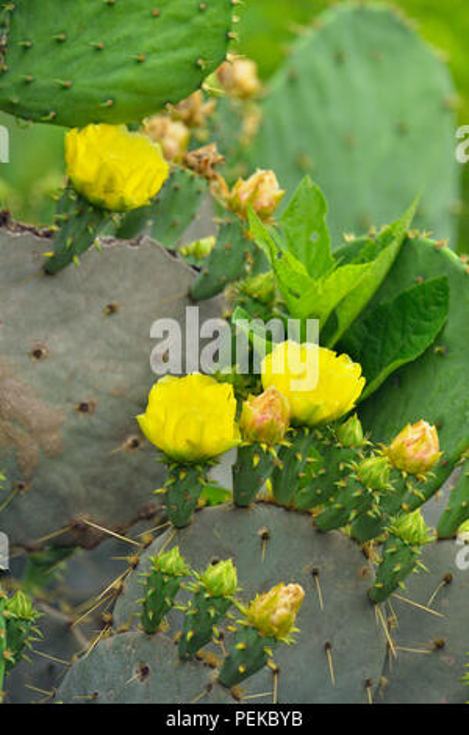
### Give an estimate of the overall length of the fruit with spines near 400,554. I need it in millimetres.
Somewhere around 61 millimetres.

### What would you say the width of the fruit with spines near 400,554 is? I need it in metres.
About 0.029 metres across.

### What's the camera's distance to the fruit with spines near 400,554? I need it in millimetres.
Estimated at 896 millimetres.

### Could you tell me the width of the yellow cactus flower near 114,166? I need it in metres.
0.066 metres wide.

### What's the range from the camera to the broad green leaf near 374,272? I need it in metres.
Somewhere near 0.989 metres.

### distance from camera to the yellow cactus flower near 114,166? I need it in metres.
Close to 0.914 metres.

